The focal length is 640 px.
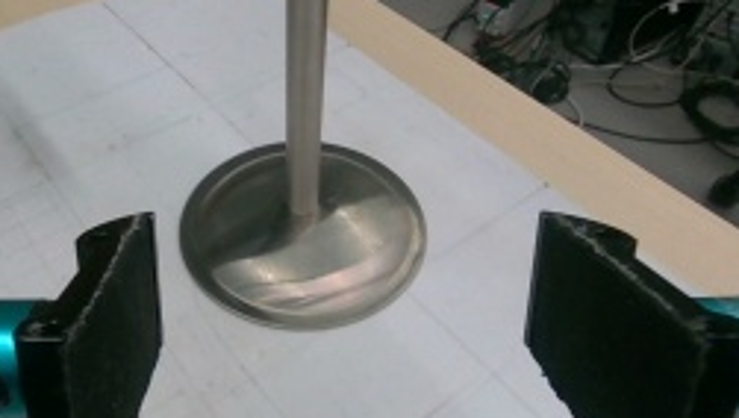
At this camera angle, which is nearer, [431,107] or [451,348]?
[451,348]

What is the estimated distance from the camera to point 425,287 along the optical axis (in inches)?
14.29

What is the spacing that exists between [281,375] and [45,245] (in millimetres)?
165

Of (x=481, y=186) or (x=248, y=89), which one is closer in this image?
(x=481, y=186)

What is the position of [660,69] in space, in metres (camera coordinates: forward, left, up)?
(1.670, -0.694, 0.336)

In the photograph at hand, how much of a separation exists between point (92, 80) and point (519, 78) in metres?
1.244

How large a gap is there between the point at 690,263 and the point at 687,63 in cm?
140.4

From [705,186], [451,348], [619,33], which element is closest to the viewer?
[451,348]

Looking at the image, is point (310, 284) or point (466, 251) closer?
point (310, 284)

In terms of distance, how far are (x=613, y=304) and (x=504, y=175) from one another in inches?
13.81

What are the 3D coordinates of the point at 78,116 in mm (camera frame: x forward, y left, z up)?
(439, 210, 67)

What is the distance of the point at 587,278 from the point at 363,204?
302 millimetres

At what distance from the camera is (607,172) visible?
438 millimetres

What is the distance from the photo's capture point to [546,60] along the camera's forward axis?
1.608 meters

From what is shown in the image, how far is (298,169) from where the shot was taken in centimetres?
34.8

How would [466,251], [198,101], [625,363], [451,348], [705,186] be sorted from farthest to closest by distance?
1. [705,186]
2. [198,101]
3. [466,251]
4. [451,348]
5. [625,363]

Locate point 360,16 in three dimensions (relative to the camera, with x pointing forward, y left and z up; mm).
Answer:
(555, 10, 164)

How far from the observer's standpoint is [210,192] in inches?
15.53

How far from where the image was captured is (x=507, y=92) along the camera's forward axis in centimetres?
49.3

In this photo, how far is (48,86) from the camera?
460 mm

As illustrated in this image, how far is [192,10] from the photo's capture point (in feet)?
1.788

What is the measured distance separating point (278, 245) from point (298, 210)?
0.084ft

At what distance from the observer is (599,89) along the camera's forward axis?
5.246 feet
